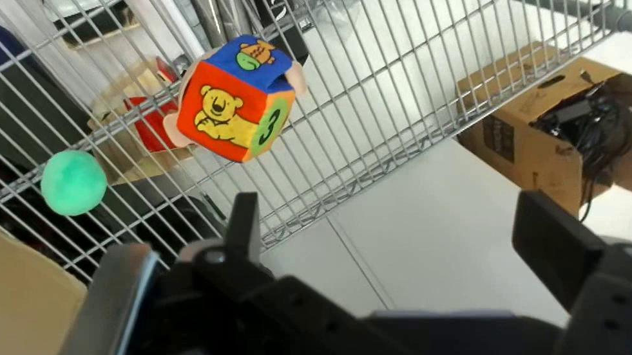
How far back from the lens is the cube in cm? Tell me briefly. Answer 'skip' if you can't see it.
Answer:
Depth: 43.5 cm.
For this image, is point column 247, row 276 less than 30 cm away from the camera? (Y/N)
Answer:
Y
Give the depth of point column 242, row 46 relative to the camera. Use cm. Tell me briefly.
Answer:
46.4 cm.
